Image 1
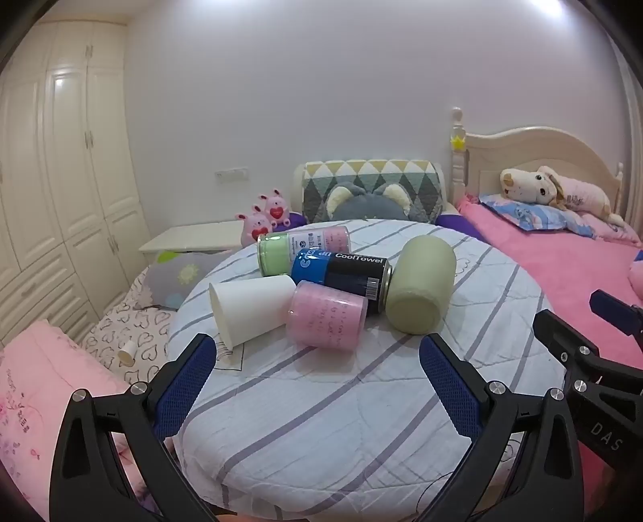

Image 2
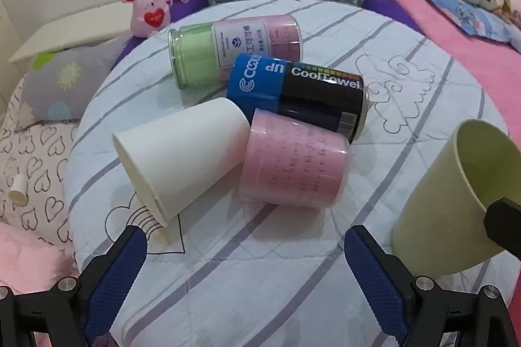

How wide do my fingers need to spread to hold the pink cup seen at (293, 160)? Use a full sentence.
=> Edge to edge, the pink cup seen at (293, 160) spans 0.064 m.
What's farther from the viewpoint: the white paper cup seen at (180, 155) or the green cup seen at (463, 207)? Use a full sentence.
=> In this photo, of the white paper cup seen at (180, 155) and the green cup seen at (463, 207), the more distant one is the white paper cup.
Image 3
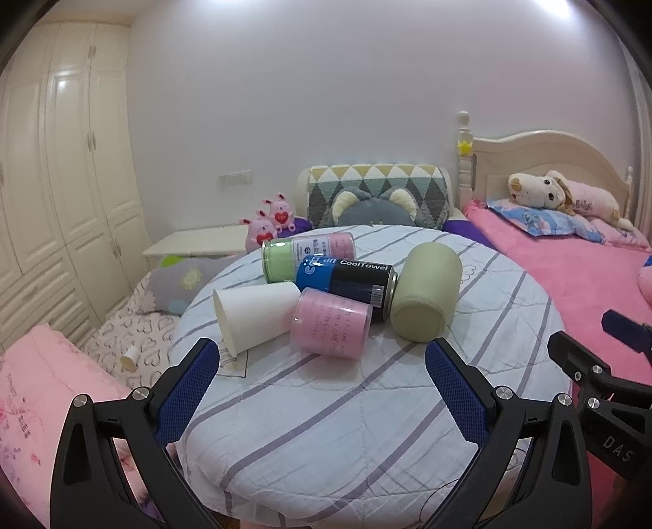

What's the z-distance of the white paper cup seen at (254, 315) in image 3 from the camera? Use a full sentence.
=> The camera is separated from the white paper cup seen at (254, 315) in image 3 by 0.229 m.
